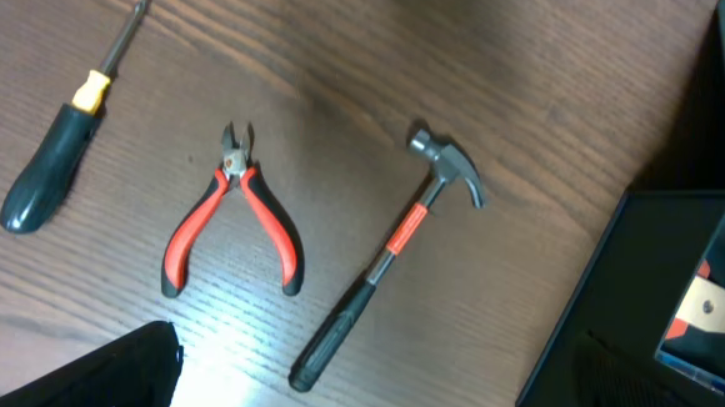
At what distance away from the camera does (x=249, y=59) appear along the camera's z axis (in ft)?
0.84

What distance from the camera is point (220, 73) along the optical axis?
0.25 meters

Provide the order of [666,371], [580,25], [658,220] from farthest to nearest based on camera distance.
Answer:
1. [580,25]
2. [658,220]
3. [666,371]

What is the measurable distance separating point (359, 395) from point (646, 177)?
26.3 cm

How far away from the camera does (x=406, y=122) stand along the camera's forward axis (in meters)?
0.27

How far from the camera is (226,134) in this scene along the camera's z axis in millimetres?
253

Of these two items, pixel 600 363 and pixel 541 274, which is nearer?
pixel 600 363

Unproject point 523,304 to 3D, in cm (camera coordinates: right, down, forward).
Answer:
(11.5, 7.2, 28.4)

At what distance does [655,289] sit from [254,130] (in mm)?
259

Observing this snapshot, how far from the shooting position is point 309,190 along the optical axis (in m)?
0.26

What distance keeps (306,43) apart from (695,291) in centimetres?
32.6

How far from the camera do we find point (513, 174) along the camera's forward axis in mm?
281

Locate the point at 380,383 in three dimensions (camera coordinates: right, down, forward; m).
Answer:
(0.012, 0.121, 0.272)

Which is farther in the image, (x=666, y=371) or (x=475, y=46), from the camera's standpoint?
(x=475, y=46)

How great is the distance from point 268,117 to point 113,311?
0.15 metres

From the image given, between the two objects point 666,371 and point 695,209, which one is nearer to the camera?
point 666,371

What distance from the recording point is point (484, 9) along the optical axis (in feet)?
0.90

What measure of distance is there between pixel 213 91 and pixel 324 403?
21.3 cm

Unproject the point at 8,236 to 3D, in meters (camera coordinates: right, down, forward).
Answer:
(-0.205, 0.019, 0.240)

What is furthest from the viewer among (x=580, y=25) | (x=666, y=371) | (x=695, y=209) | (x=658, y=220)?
(x=580, y=25)

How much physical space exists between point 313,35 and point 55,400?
241 mm

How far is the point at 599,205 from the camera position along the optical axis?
29.1 centimetres

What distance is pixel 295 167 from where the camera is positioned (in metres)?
0.26
